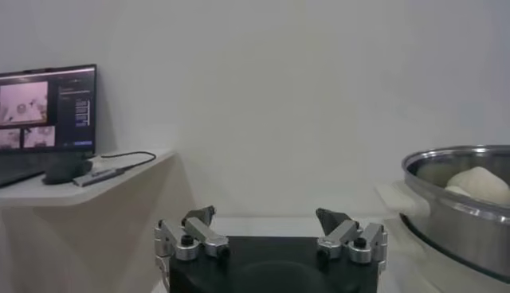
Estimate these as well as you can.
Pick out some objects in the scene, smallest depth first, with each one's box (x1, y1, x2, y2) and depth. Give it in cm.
1. stainless steel pot: [402, 146, 510, 282]; 25.3 cm
2. black computer mouse: [42, 159, 92, 185]; 48.6 cm

